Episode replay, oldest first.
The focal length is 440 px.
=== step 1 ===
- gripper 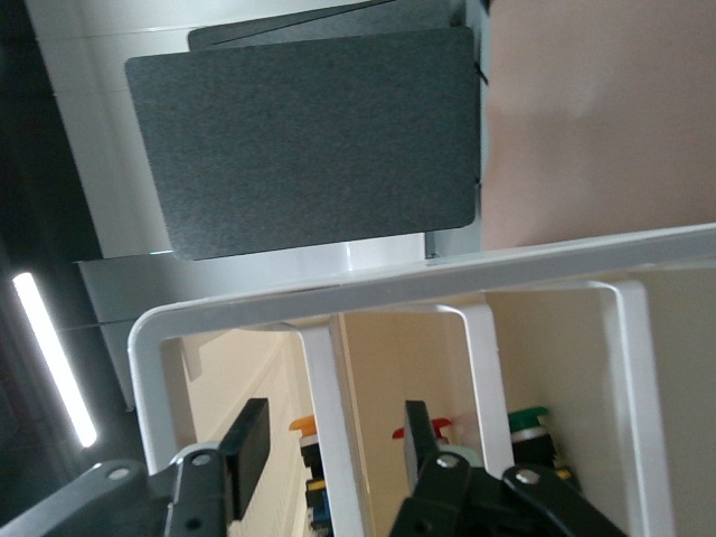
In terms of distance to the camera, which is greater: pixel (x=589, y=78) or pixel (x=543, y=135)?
Pixel (x=543, y=135).
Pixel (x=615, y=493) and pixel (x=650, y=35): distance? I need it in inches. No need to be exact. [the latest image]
11 inches.
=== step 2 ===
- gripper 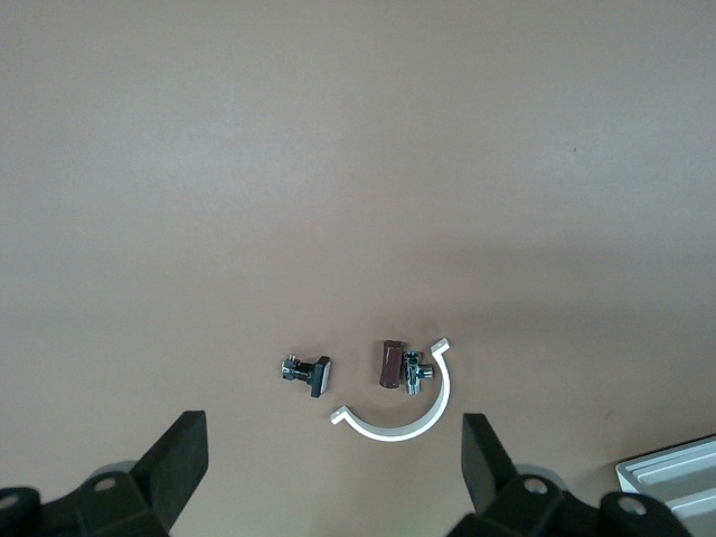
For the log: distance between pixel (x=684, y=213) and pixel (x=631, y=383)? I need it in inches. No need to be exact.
10 inches.
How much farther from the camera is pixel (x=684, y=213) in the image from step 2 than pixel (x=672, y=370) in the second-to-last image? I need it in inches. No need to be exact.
13 inches.
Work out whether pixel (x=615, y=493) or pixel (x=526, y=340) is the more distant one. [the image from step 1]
Pixel (x=526, y=340).
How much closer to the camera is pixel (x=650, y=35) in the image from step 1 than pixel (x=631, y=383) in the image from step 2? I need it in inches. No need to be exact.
14 inches.
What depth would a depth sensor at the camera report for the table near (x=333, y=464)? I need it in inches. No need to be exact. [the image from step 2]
25 inches.
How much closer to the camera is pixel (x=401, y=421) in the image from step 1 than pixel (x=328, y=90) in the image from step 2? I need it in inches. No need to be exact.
11 inches.
